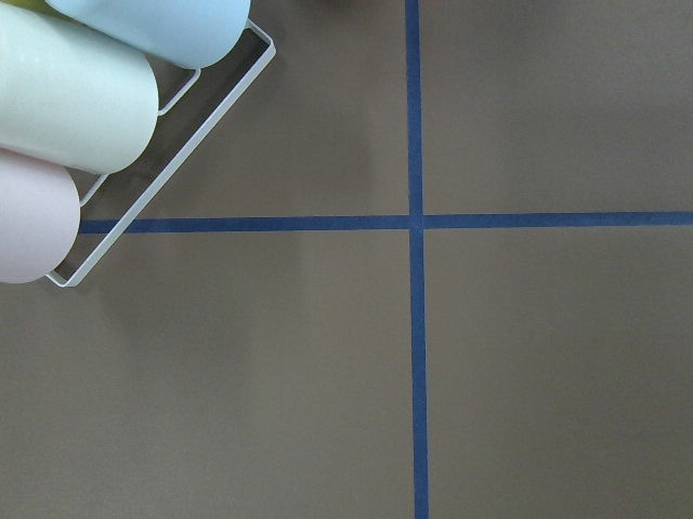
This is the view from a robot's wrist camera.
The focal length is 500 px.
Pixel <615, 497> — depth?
About 35.0 centimetres
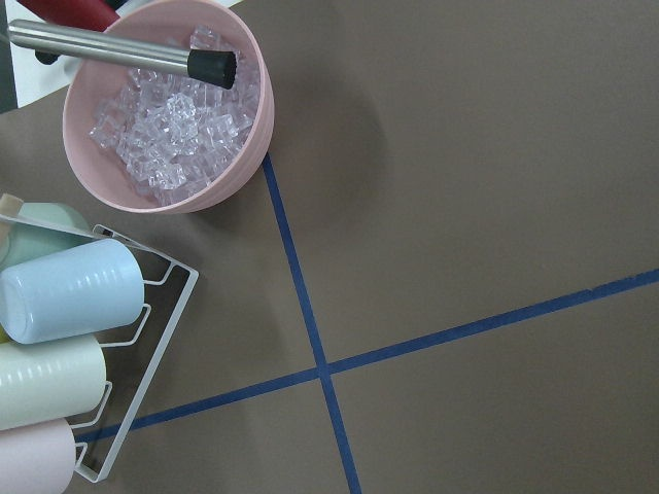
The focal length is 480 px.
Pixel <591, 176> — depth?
About 39.7 centimetres
